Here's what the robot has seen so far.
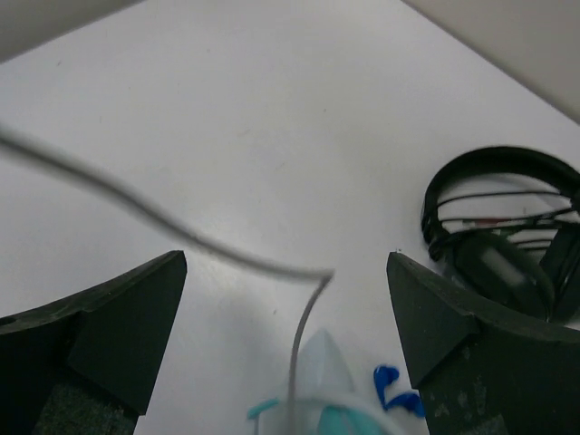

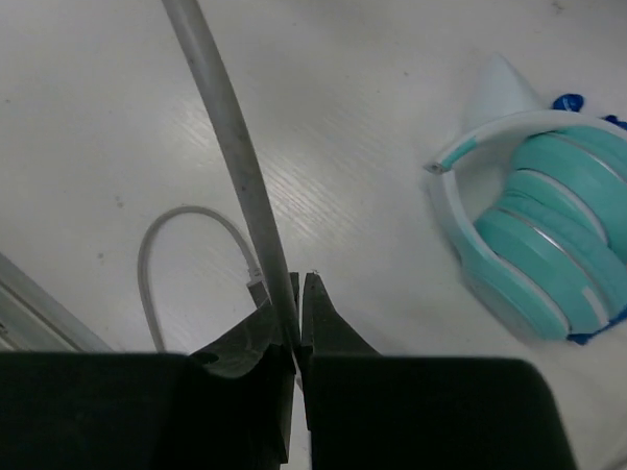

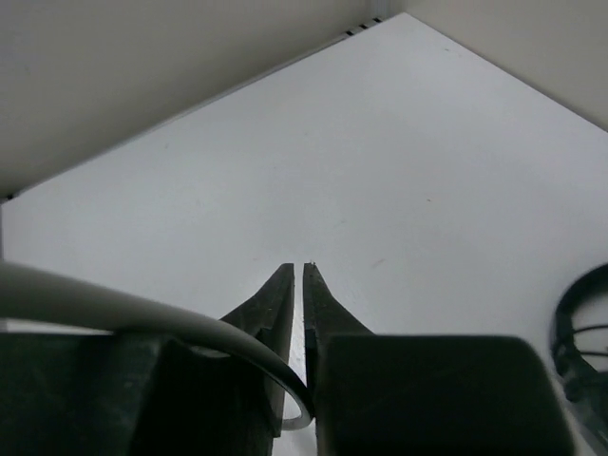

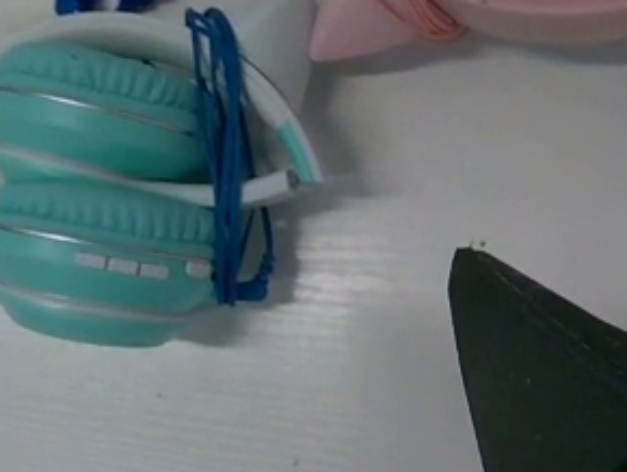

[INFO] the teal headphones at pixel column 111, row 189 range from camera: 10.8 in.
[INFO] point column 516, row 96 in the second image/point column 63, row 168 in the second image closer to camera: Point column 516, row 96 in the second image.
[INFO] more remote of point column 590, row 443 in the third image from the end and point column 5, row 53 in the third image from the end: Point column 5, row 53 in the third image from the end.
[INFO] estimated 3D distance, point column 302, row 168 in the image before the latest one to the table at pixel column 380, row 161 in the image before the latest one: 3.8 in.
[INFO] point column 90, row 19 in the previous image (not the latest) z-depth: 18.8 in.
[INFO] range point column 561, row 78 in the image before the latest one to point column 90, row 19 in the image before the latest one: 23.6 in.
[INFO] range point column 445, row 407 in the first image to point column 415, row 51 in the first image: 19.2 in.
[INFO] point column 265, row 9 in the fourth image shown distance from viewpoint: 11.9 in.
